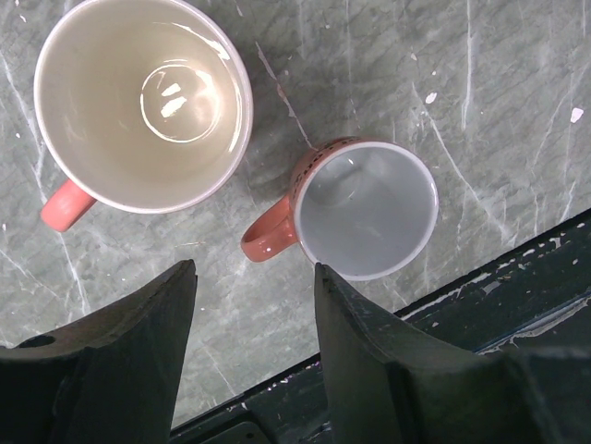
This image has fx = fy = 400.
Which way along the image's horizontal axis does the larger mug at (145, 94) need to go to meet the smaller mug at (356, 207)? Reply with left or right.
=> Right
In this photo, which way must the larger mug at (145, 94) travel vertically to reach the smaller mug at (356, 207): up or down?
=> Down
